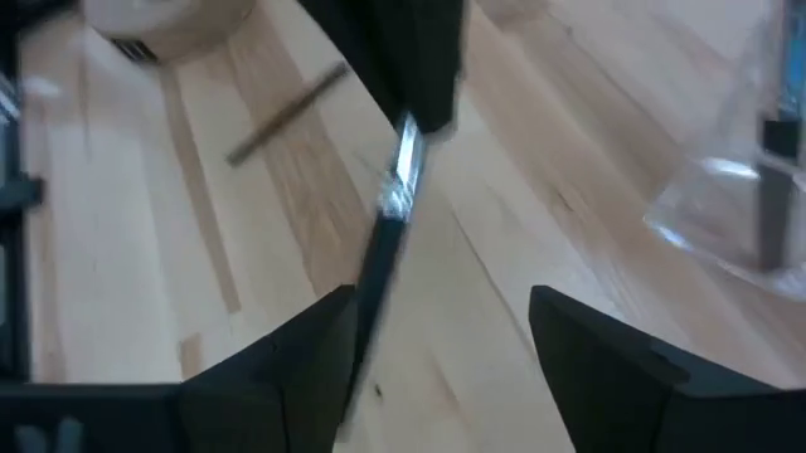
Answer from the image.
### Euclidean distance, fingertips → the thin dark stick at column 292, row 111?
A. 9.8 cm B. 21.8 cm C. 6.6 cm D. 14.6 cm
B. 21.8 cm

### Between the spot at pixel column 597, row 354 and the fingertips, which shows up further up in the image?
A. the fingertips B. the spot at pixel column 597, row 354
A. the fingertips

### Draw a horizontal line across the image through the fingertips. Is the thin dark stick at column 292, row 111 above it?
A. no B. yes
B. yes

